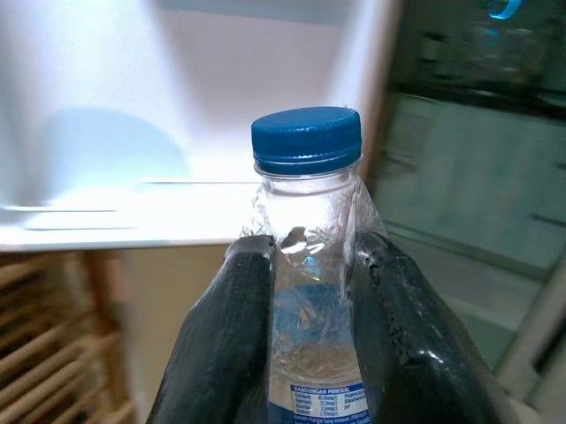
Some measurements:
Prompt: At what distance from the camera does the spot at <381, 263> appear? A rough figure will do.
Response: Roughly 7cm from the viewpoint.

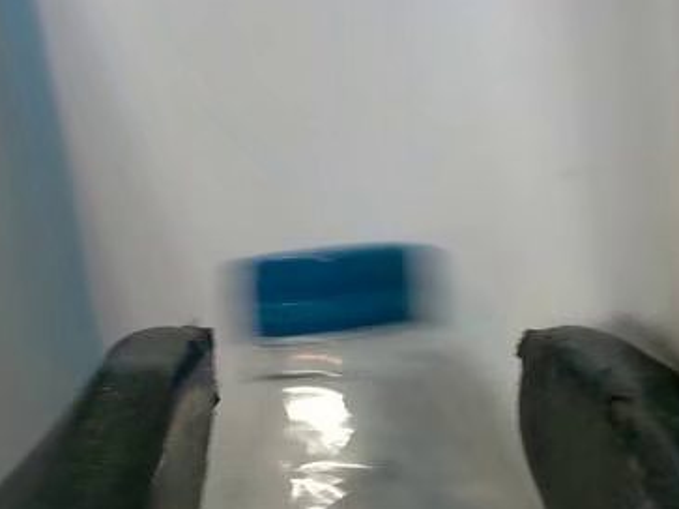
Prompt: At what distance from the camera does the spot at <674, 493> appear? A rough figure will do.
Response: Roughly 6cm from the viewpoint.

